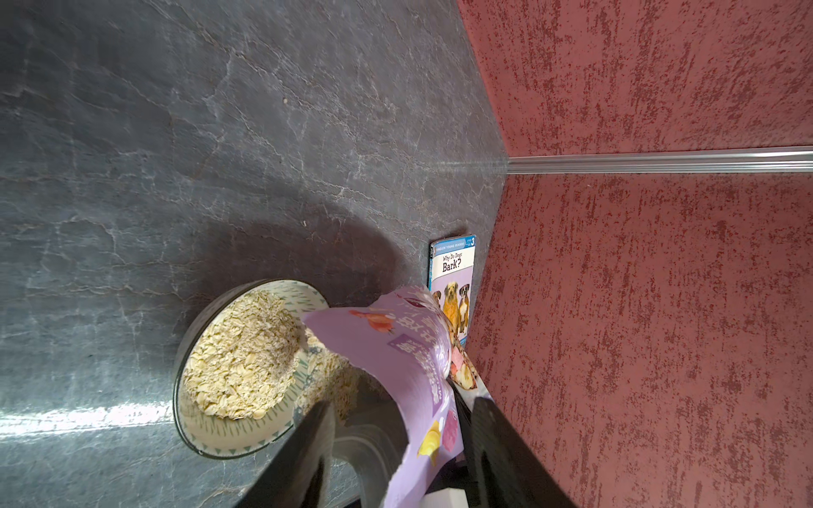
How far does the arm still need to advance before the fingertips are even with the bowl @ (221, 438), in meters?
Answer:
about 0.055 meters
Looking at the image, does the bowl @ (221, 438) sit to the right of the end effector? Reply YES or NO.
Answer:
NO
